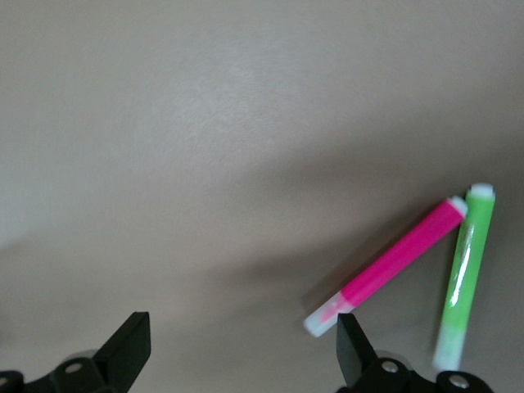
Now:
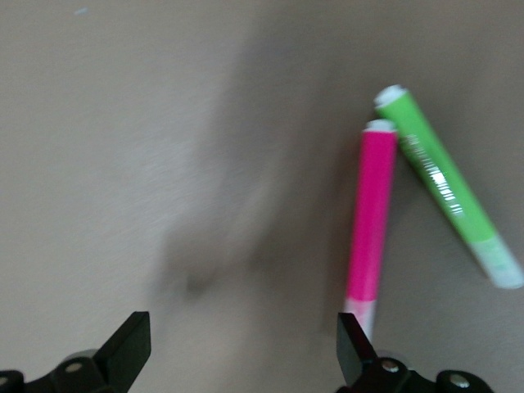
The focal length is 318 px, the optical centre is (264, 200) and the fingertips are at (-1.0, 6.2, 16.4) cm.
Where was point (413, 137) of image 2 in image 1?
[471, 232]
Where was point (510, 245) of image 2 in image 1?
[465, 346]
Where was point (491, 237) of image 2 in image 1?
[459, 331]
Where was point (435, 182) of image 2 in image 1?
[458, 269]
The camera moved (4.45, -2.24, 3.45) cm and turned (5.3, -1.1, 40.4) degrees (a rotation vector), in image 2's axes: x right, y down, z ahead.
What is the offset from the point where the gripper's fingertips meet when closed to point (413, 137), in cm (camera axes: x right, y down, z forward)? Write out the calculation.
Same point in image 1: (471, 232)
Lens distortion: small
Without the rotation = (471, 232) rotated by (-5.3, 1.1, -40.4) degrees = (459, 115)
Parallax in x = 459 − 413 = 46 px
Pixels from centre = 459 − 264 = 195 px
Depth = (focal length × move right − pixels from centre × move ahead) ÷ parallax = (318 × 4.45 − 195 × 3.45) ÷ 46 = (1415.1 − 672.75) ÷ 46 = 742.35 ÷ 46 = 16.1 cm
Right of the camera = (x − centre x) × depth ÷ focal length = (413 − 264) × 16.1 ÷ 318 = 7.5 cm
Down from the camera = (y − centre y) × depth ÷ focal length = (137 − 200) × 16.1 ÷ 318 = -3.2 cm
Offset = (right, down, depth) − fingertips = (7.5, -3.2, 16.1) − (-1.0, 6.2, 16.4) = (8.5, -9.4, -0.3) cm
Between the fingers? no
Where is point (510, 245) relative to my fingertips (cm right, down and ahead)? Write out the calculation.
Same point in image 1: (465, 346)
Lens distortion: small
Without the rotation = (465, 346) rotated by (-5.3, 1.1, -40.4) degrees = (537, 206)
Parallax in y = 206 − 245 = -39 px
Pixels from centre = 206 − 200 = 6 px
Depth = (focal length × move down − pixels from centre × move ahead) ÷ parallax = (318 × (-2.24) − 6 × 3.45) ÷ (-39) = (-712.32 − 20.7) ÷ (-39) = -733.02 ÷ (-39) = 18.8 cm
Right of the camera ≈ 14.7 cm
Down from the camera ≈ 2.7 cm
Offset = (right, down, depth) − fingertips = (14.7, 2.7, 18.8) − (-1.0, 6.2, 16.4) = (15.7, -3.5, 2.4) cm
Between the fingers? no
